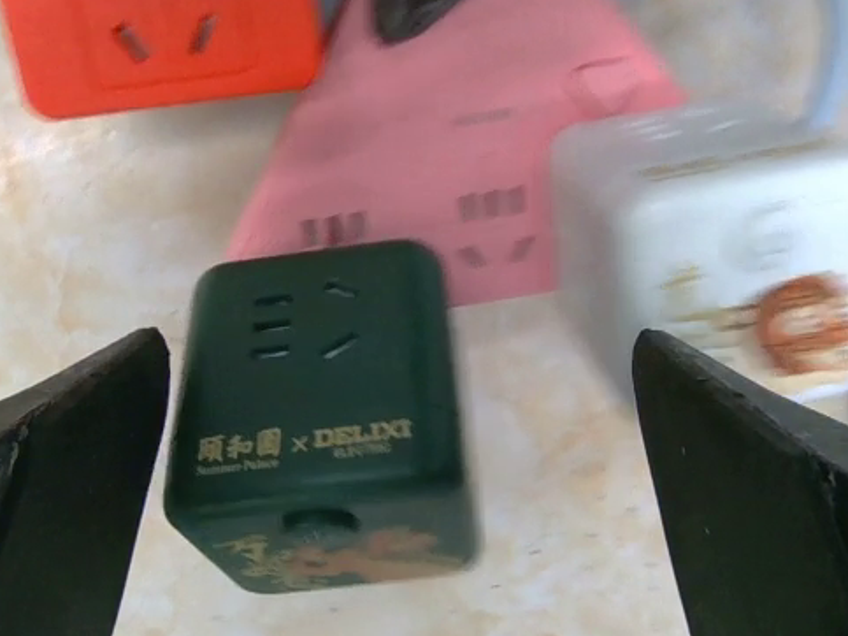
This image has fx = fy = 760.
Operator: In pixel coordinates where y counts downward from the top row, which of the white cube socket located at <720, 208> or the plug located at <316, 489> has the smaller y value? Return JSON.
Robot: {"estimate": "the white cube socket"}
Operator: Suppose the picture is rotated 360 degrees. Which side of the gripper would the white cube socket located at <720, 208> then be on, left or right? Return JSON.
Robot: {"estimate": "right"}
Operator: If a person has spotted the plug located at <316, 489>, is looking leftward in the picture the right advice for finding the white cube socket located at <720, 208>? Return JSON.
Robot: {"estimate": "no"}
